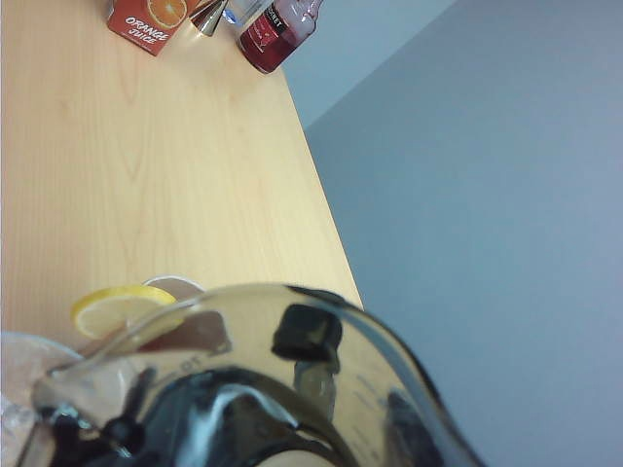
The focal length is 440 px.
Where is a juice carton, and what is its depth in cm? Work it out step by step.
Position in the image: (147, 21)
Endpoints: (109, 28), (178, 28)
Size in pixels = 178 - 109 = 69 px
True size ~ 8.3 cm
Distance = focal length * true size / size in pixels = 440 * 8.3 / 69 = 52.9 cm
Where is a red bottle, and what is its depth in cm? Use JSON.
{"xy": [277, 29], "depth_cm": 81.2}
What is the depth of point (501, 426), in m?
1.41
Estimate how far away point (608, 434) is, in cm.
122.5
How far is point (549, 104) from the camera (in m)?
1.60
